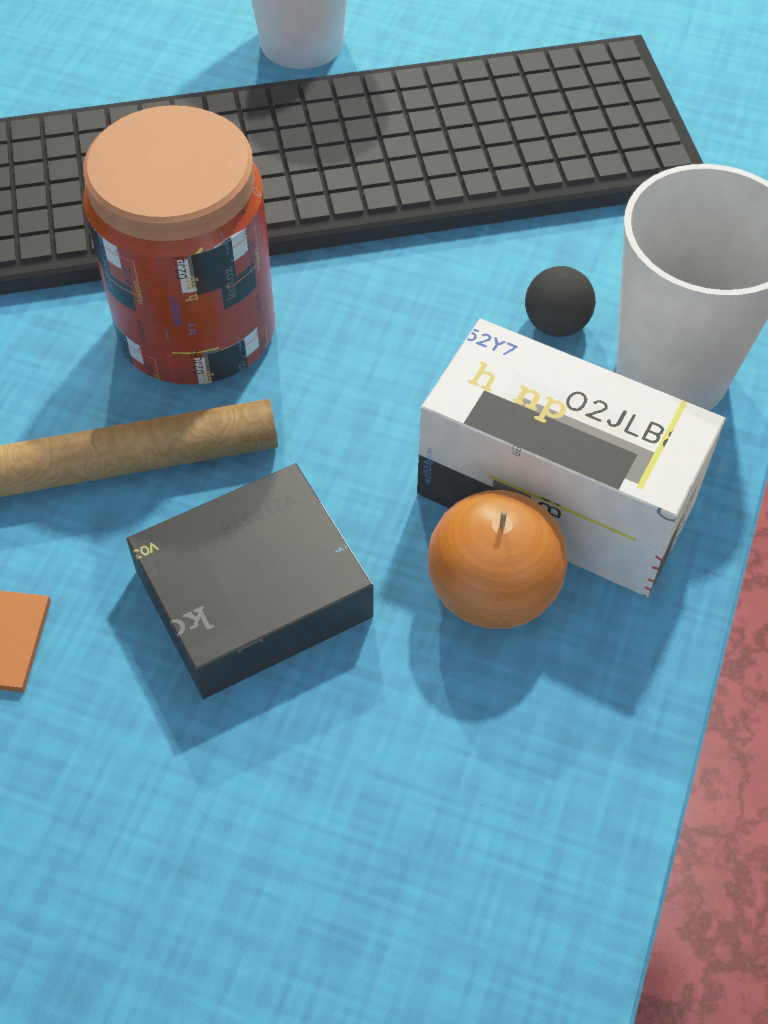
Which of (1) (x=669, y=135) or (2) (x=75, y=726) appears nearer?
(2) (x=75, y=726)

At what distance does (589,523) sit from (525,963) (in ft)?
0.62

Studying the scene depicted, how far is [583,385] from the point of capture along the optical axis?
23.42 inches

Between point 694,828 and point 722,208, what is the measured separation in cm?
94.9

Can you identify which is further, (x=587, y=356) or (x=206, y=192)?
(x=587, y=356)

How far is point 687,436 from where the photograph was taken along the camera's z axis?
580 millimetres

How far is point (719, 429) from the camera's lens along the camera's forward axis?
1.912ft

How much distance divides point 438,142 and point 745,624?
96.3 cm

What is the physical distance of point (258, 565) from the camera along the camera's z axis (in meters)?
0.59

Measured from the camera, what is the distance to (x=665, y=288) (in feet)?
1.93

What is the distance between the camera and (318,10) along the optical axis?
78.3cm

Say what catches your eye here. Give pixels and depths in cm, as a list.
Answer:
- cup [701,249]: 65.7 cm
- ball [560,301]: 67.4 cm

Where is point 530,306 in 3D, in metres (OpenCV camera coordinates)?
(0.076, -0.106, 0.685)

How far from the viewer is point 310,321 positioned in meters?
0.71

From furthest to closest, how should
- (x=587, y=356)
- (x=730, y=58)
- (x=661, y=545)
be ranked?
(x=730, y=58), (x=587, y=356), (x=661, y=545)

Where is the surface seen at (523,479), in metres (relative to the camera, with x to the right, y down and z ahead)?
(0.062, -0.015, 0.592)

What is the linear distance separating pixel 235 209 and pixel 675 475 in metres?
0.23

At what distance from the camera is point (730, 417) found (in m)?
0.67
